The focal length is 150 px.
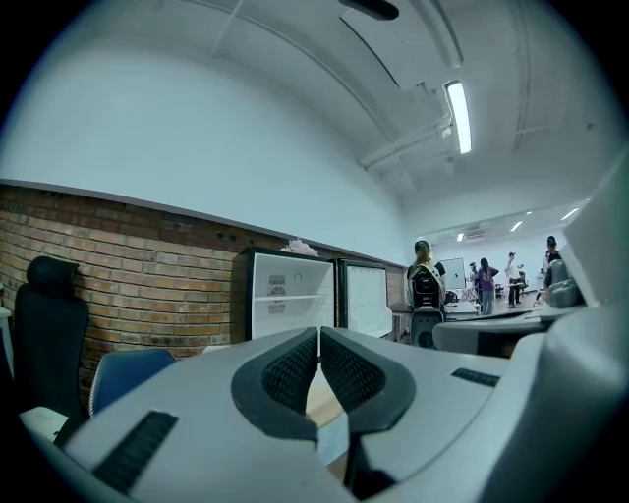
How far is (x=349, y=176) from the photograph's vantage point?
1.59 metres

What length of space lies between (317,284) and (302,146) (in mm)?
1159

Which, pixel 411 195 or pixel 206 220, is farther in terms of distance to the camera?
pixel 411 195

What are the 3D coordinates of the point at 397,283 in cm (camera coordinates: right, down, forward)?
(154.6, 58.7, 260.4)

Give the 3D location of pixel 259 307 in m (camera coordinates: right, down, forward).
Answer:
(-0.274, 0.263, 0.671)

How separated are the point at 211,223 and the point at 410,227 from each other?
3.44 meters

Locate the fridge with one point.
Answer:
[286,300]

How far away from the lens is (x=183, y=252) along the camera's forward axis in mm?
631

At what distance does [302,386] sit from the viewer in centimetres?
7.9

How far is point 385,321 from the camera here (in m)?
0.82

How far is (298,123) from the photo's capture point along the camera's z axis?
1.14 meters

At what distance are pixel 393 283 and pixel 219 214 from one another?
8.877ft

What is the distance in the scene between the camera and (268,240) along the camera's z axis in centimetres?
96.2

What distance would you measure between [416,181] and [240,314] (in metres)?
3.73

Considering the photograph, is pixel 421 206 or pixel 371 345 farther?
pixel 421 206

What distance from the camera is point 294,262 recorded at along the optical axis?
65.7cm

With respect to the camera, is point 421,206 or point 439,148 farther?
point 421,206

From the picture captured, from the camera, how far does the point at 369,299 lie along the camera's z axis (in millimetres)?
788
